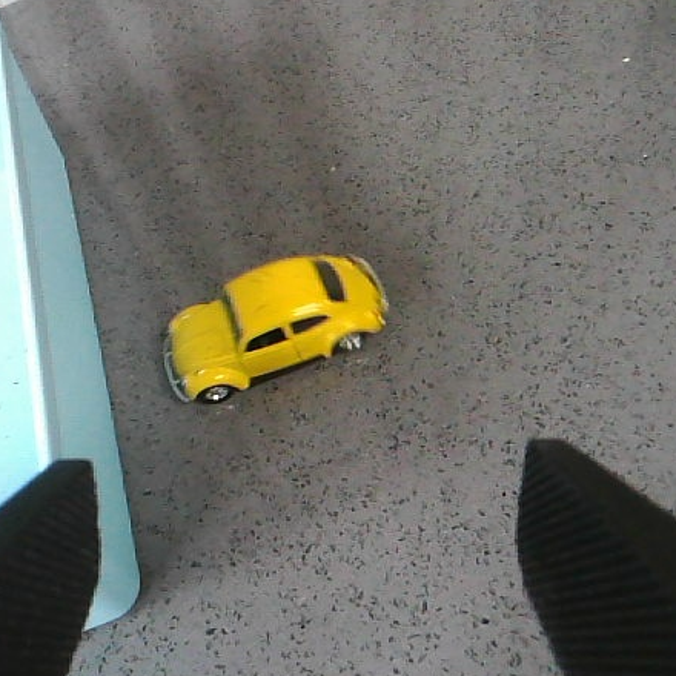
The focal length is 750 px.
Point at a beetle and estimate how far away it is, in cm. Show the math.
Location: (277, 328)
Opposite edges: (250, 269), (288, 368)
Apparent size = sqrt((288 - 250)^2 + (368 - 269)^2) = 106 px
Actual size ≈ 5.0 cm
Depth = focal length * actual size / apparent size = 750 * 5.0 / 106 = 35.4 cm
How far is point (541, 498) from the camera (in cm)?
10.4
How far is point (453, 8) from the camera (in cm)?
50.7
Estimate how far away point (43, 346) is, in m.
0.284
